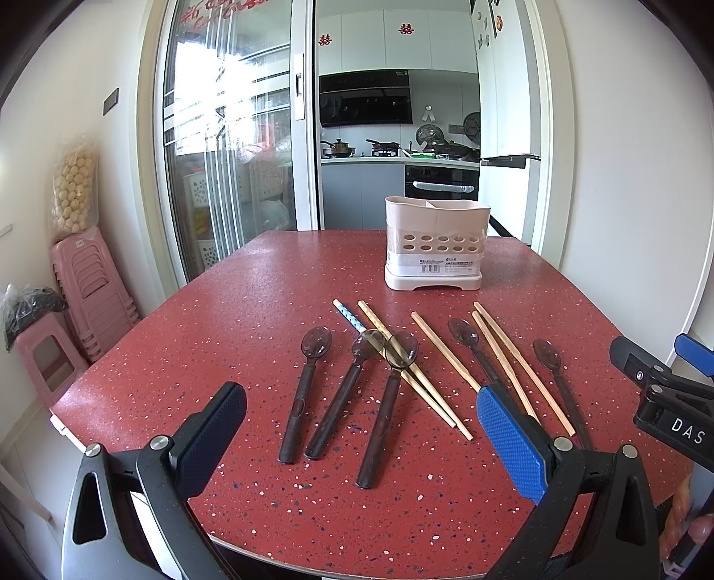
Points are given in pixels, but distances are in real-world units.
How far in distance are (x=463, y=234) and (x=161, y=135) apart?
1.15 meters

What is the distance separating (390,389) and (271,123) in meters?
0.81

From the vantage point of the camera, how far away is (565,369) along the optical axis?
0.789ft

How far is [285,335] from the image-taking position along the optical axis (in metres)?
0.32

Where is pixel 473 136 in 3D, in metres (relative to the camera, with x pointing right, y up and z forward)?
(1.027, 1.534, 2.013)

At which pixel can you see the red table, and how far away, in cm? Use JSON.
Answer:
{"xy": [223, 312], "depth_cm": 36.9}

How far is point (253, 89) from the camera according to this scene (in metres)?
0.60

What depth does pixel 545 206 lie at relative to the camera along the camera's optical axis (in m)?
0.54

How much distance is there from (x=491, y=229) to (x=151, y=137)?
153.8 cm

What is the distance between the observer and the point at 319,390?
0.24 meters

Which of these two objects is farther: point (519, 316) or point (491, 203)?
point (491, 203)

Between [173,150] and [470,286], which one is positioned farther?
[173,150]

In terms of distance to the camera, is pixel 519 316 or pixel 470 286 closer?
pixel 519 316

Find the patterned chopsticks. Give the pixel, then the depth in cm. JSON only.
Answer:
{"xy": [350, 316], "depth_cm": 34.0}

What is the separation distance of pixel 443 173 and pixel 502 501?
2106mm

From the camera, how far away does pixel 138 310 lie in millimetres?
1138

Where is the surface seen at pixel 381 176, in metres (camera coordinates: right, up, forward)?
(0.162, 0.985, 1.957)

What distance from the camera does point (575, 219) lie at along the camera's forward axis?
0.52 meters

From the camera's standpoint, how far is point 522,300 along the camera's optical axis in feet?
1.24
